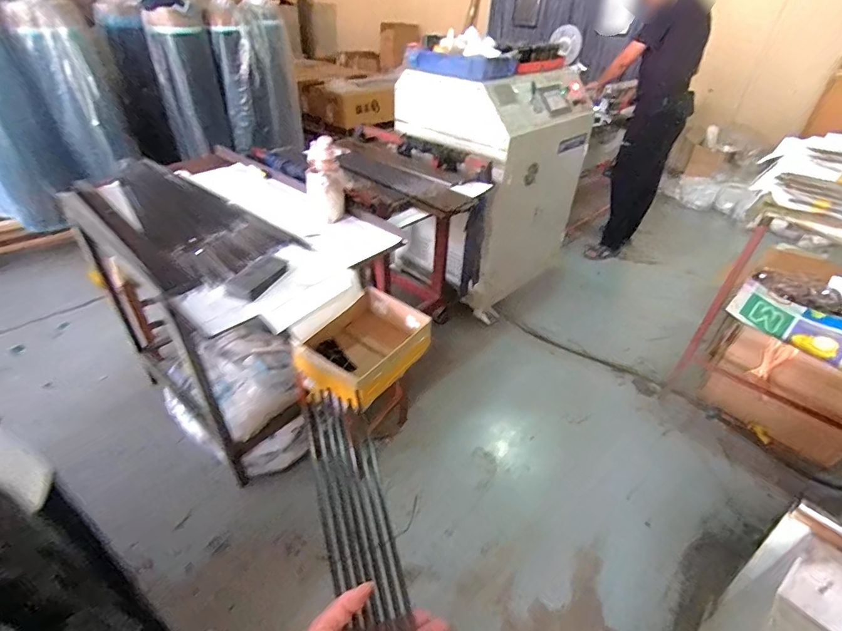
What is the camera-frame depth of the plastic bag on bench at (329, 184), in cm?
126.1
